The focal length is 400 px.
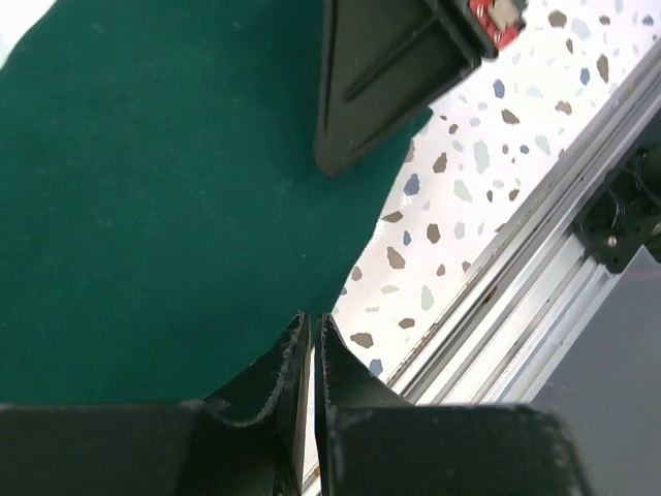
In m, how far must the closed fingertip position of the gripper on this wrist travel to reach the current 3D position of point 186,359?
0.09

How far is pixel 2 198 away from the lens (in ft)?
0.60

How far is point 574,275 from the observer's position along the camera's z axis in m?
0.37

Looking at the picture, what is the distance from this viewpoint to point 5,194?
18.5 centimetres

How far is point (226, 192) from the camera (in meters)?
0.21

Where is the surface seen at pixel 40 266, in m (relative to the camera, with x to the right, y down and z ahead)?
(-0.139, 0.007, 0.187)

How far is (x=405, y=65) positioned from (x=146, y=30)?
13.2 centimetres

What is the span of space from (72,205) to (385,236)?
8.08 inches

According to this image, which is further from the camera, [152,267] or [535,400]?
[535,400]

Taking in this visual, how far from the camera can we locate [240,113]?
0.692 feet

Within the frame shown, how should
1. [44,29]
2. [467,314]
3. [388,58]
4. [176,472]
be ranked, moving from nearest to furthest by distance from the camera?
[176,472]
[388,58]
[44,29]
[467,314]

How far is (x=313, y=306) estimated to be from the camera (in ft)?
0.72

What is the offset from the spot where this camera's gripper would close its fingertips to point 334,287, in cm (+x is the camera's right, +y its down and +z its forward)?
(0.6, -0.4, 7.6)

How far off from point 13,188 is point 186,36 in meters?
0.11

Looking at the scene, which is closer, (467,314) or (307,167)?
(307,167)

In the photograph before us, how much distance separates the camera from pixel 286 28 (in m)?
0.21

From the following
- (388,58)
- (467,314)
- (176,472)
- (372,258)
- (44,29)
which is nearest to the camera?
(176,472)

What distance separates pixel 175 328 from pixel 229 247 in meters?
0.05

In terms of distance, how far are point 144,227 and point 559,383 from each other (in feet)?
1.20

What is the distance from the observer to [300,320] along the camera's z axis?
13.4 cm

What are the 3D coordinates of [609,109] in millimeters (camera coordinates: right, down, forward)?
(264, -138, 385)

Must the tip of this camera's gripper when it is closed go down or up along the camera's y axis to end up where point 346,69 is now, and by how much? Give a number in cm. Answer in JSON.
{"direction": "up", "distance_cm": 9.9}

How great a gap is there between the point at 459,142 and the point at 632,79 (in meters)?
0.22

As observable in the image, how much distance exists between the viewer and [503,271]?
349 millimetres

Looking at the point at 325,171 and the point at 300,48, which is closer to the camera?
the point at 325,171

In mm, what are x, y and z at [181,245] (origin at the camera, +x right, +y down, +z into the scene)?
(-78, -3, 202)

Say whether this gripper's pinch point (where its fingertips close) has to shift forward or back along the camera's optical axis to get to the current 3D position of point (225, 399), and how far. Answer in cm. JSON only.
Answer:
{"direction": "back", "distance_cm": 7.4}
